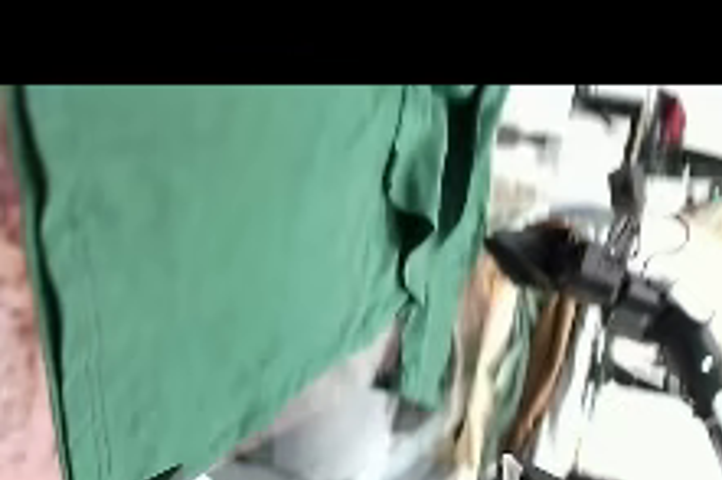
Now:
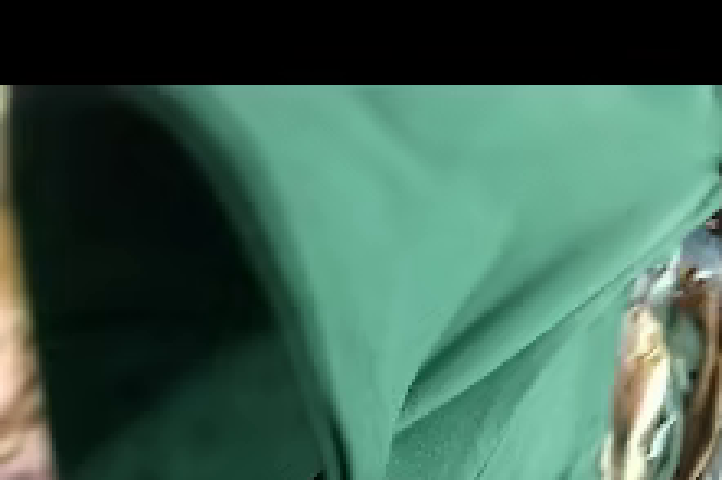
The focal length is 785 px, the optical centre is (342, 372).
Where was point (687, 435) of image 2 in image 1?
[531, 368]
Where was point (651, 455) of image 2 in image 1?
[498, 384]
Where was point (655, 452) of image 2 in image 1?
[501, 381]
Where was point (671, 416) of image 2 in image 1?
[518, 342]
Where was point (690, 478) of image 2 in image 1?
[532, 411]
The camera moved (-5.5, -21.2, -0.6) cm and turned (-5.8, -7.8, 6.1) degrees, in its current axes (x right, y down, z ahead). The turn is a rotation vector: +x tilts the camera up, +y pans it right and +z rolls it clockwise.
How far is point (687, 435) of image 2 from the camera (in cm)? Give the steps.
Match in image 1: (531, 368)
Lens distortion: small
Corrected for the turn = (531, 368) rotated by (5.8, 7.8, -6.1) degrees = (644, 259)
Disparity in y = 259 − 435 = -176 px
Pixels from centre = 259 − 372 = -113 px
Depth = (focal length × move down − pixels from centre × move ahead) / disparity = (785 × (-21.2) − (-113) × (-0.6)) / (-176) = (-16642 − 67.8) / (-176) = -16709.8 / (-176) = 94.9 cm
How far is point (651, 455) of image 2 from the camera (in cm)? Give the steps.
Match in image 1: (498, 384)
Lens distortion: small
Corrected for the turn = (498, 384) rotated by (5.8, 7.8, -6.1) degrees = (610, 280)
Disparity in y = 280 − 455 = -175 px
Pixels from centre = 280 − 372 = -92 px
Depth = (focal length × move down − pixels from centre × move ahead) / disparity = (785 × (-21.2) − (-92) × (-0.6)) / (-175) = (-16642 − 55.2) / (-175) = -16697.2 / (-175) = 95.4 cm
